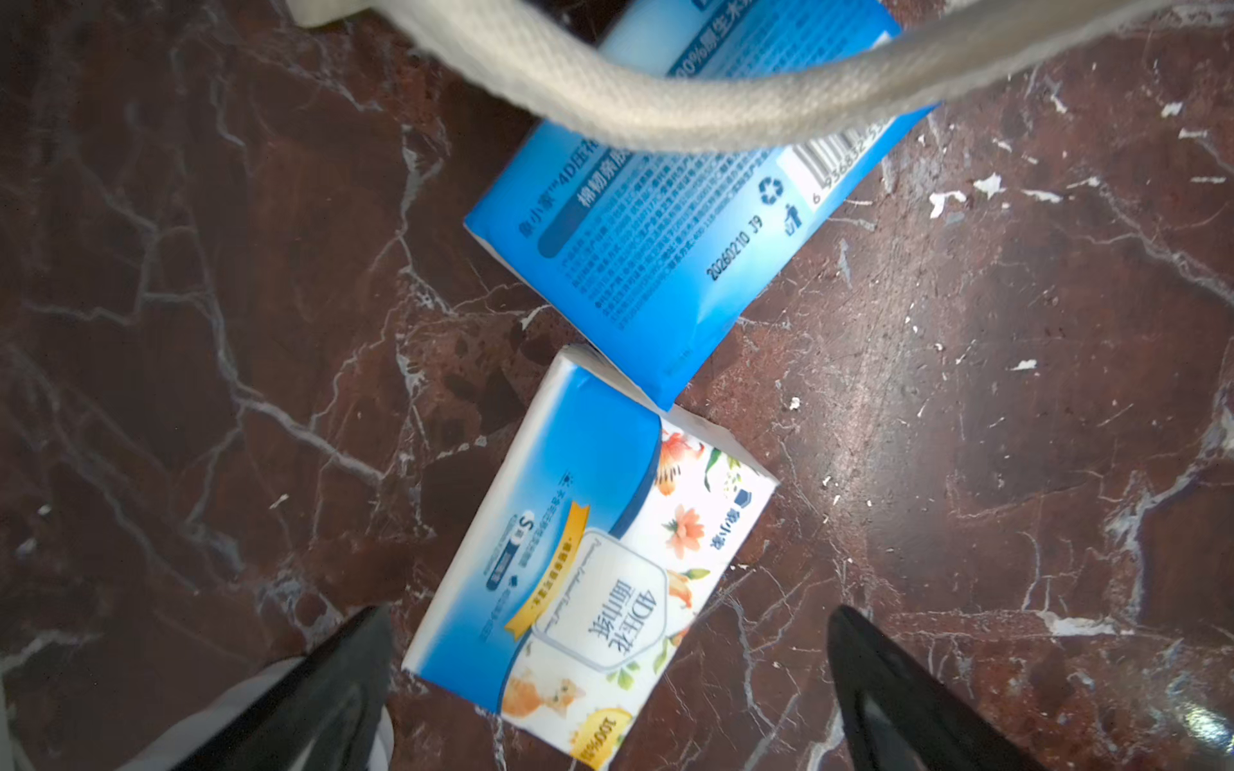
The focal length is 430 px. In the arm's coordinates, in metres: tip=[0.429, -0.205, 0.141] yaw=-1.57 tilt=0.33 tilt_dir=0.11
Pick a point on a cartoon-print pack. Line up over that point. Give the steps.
Cartoon-print pack: at (588, 586)
Where the gripper would land: (621, 516)
Error right in the picture ≈ -0.012 m
Error up in the picture ≈ -0.025 m
Picture right, in the arm's axes = (cos(yaw), sin(yaw)) = (cos(-1.57), sin(-1.57)) = (0.001, -1.000)
Picture up, in the arm's axes = (-sin(yaw), cos(yaw)) = (1.000, 0.001)
Move = error right × picture right + error up × picture up = -0.012 × (0.001, -1.000) + (-0.025) × (1.000, 0.001) = (-0.025, 0.012) m
Goal = tip + move = (0.429, -0.205) + (-0.025, 0.012) = (0.404, -0.193) m
Length of the move = √((-0.025)² + 0.012²) = 0.028 m
Already lined up (within 0.02 m)? 0.028 ≥ 0.02, so no
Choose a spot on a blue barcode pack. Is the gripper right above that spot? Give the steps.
Blue barcode pack: at (669, 233)
Where the gripper would land: (621, 516)
Error right in the picture ≈ 0.016 m
Error up in the picture ≈ 0.088 m
Picture right, in the arm's axes = (cos(yaw), sin(yaw)) = (cos(-1.57), sin(-1.57)) = (0.001, -1.000)
Picture up, in the arm's axes = (-sin(yaw), cos(yaw)) = (1.000, 0.001)
Move = error right × picture right + error up × picture up = 0.016 × (0.001, -1.000) + 0.088 × (1.000, 0.001) = (0.088, -0.016) m
Goal = tip + move = (0.429, -0.205) + (0.088, -0.016) = (0.517, -0.221) m
Length of the move = √(0.088² + (-0.016)²) = 0.089 m
Lined up (within 0.02 m)? 0.089 ≥ 0.02, so no
